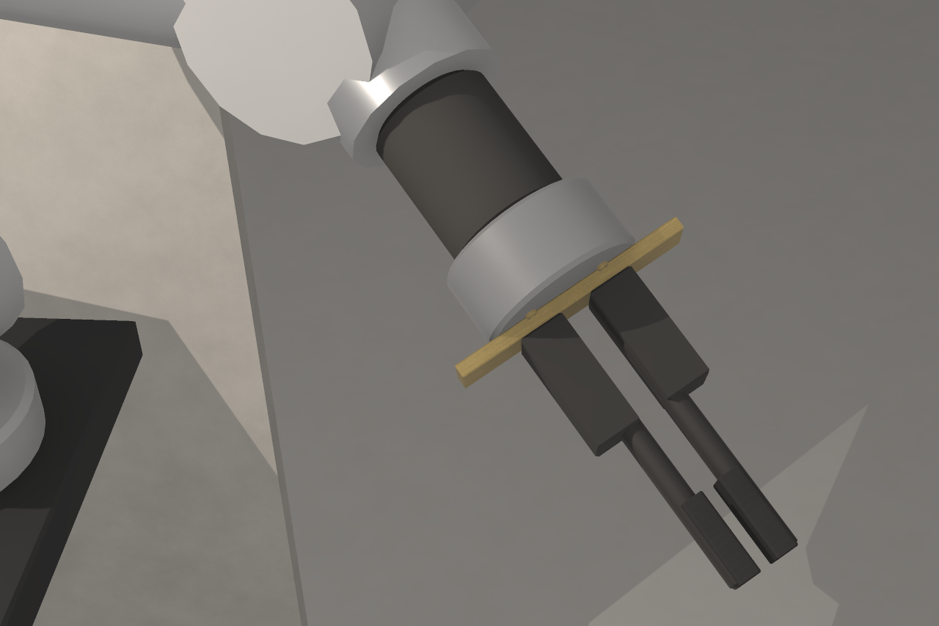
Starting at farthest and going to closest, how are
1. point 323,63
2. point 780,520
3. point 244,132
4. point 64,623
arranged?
point 244,132 → point 64,623 → point 323,63 → point 780,520

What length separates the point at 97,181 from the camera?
3.511 ft

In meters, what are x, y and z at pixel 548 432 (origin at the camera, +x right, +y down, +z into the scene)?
(0.108, 0.164, 2.028)

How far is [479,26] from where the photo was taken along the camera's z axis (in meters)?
2.970

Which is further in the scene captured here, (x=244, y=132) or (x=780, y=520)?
(x=244, y=132)

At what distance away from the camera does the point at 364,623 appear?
1.775m

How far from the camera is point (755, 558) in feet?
6.022

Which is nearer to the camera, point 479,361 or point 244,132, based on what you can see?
point 479,361

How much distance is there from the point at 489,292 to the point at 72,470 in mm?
326

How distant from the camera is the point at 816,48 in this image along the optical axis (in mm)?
2851

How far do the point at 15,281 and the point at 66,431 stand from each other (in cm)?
9.7

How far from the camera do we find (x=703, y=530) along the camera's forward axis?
1.797ft

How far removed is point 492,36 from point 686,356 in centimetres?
243.6

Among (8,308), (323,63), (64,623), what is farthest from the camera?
(64,623)

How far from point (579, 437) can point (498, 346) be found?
4.798 ft

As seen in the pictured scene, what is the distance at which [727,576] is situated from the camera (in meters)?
0.547

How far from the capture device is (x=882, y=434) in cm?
200.3

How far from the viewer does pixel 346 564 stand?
1851 millimetres

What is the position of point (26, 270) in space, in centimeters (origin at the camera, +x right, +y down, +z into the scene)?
(-33.9, -3.3, 112.8)

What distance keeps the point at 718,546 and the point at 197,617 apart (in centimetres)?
91.5

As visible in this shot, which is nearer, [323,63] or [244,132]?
[323,63]

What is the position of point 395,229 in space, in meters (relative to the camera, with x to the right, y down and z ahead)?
(-0.122, -0.137, 2.420)

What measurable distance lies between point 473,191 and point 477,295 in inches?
1.60
